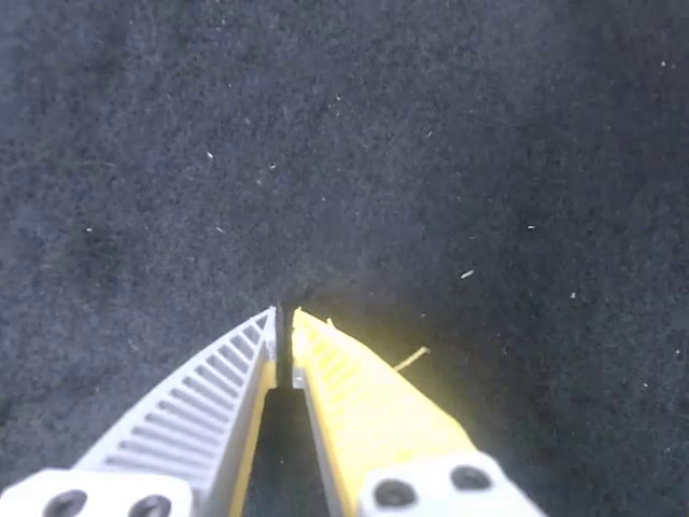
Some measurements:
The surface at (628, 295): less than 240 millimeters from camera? Yep.
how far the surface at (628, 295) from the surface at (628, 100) 60 millimeters.
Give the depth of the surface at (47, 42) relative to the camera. 130 millimeters.
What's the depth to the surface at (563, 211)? 147 millimeters.
